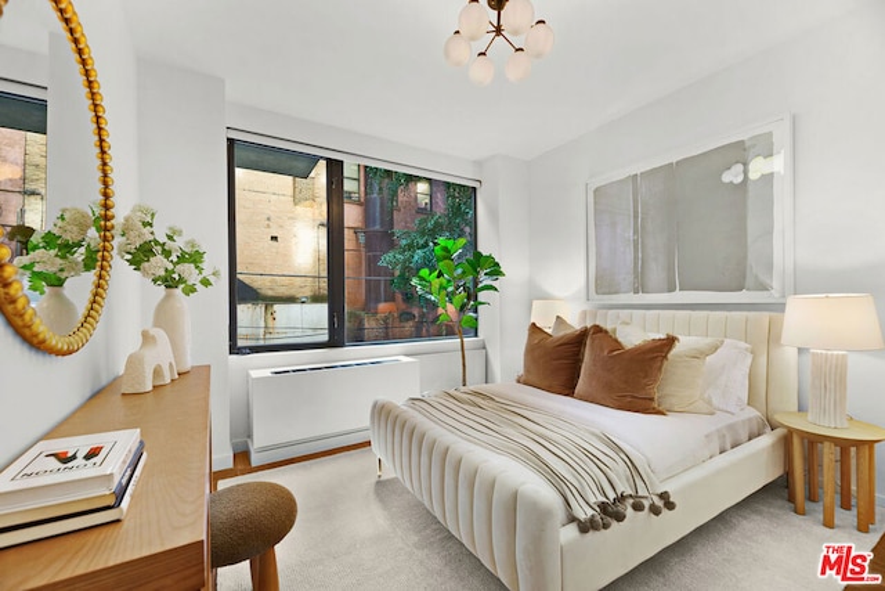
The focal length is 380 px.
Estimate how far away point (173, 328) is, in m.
1.635
